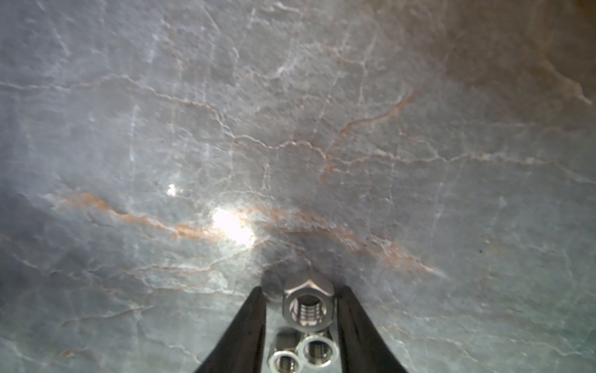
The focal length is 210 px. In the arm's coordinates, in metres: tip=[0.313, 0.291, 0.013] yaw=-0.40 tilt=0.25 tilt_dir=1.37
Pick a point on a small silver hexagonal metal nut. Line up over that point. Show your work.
Small silver hexagonal metal nut: pixel (307, 308)
Where the gripper would land: (300, 301)
Error right in the picture ≈ 0.004 m
Error up in the picture ≈ -0.002 m
Picture right, in the arm's axes = (cos(yaw), sin(yaw)) = (cos(-0.40), sin(-0.40)) = (0.921, -0.389)
Picture up, in the arm's axes = (-sin(yaw), cos(yaw)) = (0.389, 0.921)
Move = error right × picture right + error up × picture up = 0.004 × (0.921, -0.389) + (-0.002) × (0.389, 0.921) = (0.003, -0.003) m
New position = tip + move = (0.313, 0.291) + (0.003, -0.003) = (0.316, 0.288) m
Length of the move = √(0.003² + (-0.003)²) = 0.004 m
Already lined up (within 0.02 m)? 0.004 < 0.02, so yes
